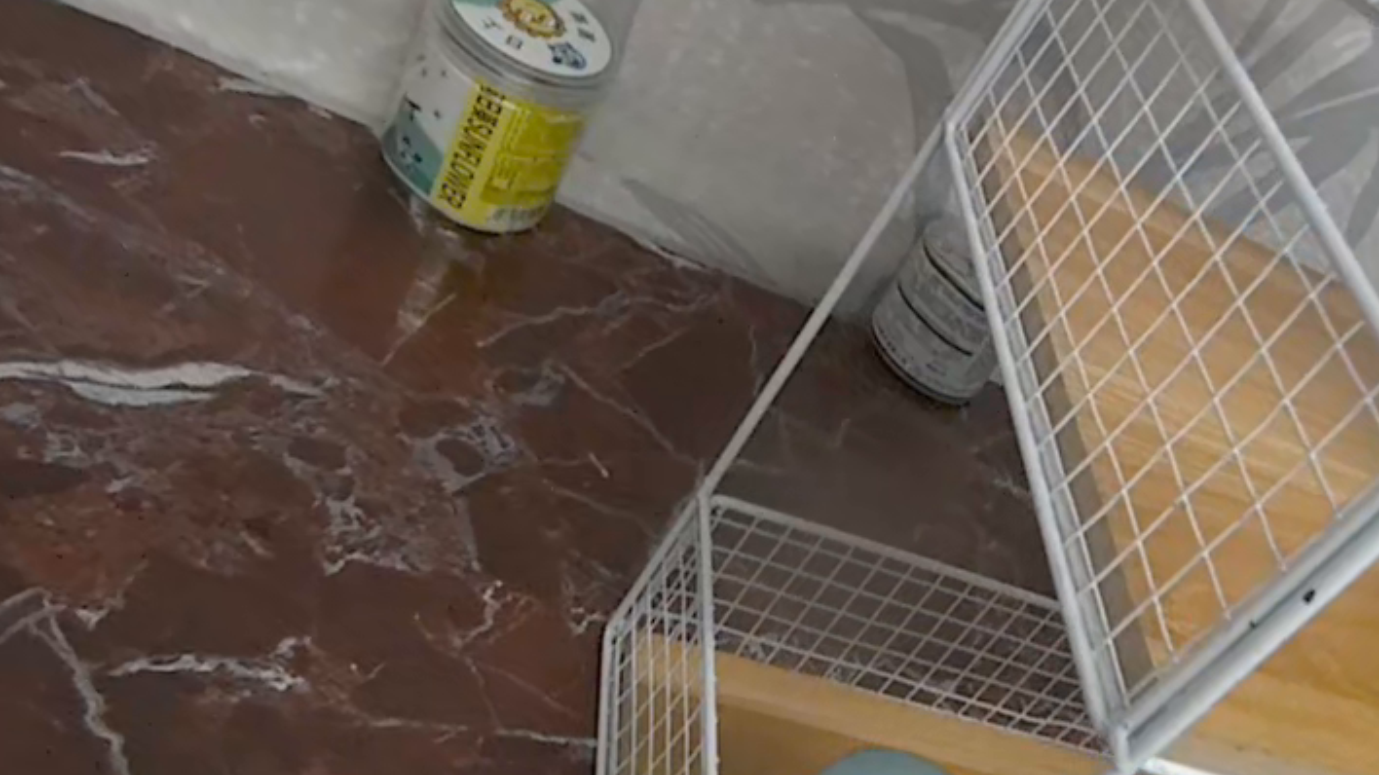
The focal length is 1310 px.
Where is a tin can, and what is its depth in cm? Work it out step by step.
Location: (511, 51)
Edges: (411, 57), (579, 135)
Apparent size = √((579 − 411)² + (135 − 57)²) = 185 px
Real size ≈ 7.7 cm
Depth = focal length × real size / apparent size = 1310 × 7.7 / 185 = 54.5 cm
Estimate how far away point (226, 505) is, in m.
0.45
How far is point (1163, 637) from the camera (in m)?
0.24
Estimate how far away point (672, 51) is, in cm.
65.2
